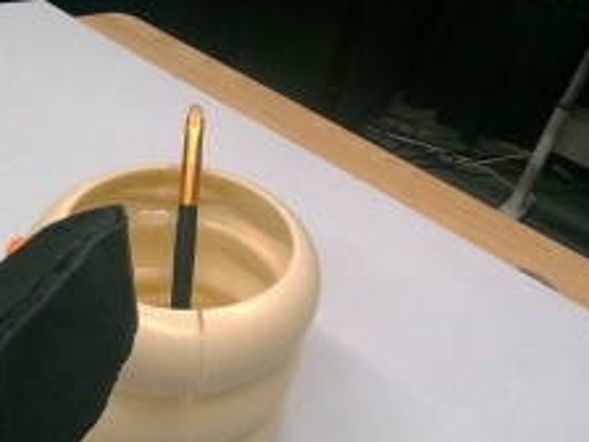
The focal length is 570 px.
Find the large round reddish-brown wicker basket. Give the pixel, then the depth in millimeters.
not in frame
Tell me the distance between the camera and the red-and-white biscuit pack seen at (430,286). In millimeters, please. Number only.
not in frame
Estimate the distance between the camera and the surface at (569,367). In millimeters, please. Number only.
334
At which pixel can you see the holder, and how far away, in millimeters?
(193,372), 178 mm
